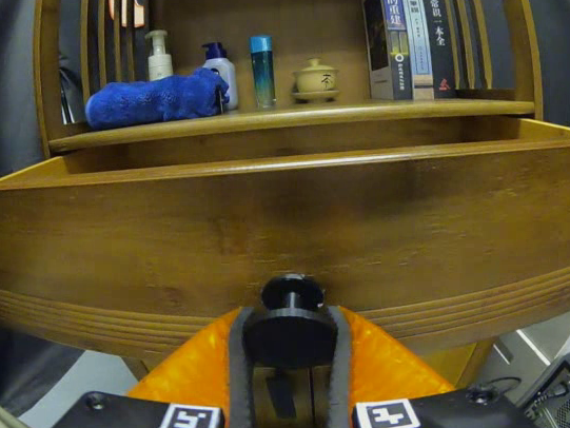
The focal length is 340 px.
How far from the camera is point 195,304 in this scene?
16.5cm

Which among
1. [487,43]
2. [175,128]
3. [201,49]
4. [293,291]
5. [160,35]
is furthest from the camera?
[201,49]

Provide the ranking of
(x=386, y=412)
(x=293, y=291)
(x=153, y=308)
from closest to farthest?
(x=386, y=412) → (x=293, y=291) → (x=153, y=308)

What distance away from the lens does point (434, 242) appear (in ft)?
0.488

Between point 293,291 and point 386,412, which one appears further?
point 293,291

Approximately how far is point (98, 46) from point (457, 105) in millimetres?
501

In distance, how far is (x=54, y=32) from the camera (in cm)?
28.9

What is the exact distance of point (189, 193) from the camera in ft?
0.467

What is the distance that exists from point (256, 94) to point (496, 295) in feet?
1.822

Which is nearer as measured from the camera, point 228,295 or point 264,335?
point 264,335

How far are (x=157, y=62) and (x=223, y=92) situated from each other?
172 millimetres

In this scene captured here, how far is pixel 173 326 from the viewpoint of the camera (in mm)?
172

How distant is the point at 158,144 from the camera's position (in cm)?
39.3

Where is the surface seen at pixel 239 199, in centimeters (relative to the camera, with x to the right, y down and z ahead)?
(-1.9, -0.7, 14.3)

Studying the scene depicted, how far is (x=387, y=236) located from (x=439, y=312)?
0.209ft

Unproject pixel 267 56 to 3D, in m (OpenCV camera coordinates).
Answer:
(-0.033, -0.313, 0.543)

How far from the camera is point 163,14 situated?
567 millimetres

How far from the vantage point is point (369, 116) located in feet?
1.001

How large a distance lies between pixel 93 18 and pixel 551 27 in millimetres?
1331

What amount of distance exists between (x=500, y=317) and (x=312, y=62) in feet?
1.802

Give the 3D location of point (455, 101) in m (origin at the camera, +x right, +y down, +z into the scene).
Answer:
(0.195, -0.142, 0.339)

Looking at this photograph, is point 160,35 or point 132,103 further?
point 160,35

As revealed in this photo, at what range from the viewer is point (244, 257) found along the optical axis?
0.154 meters
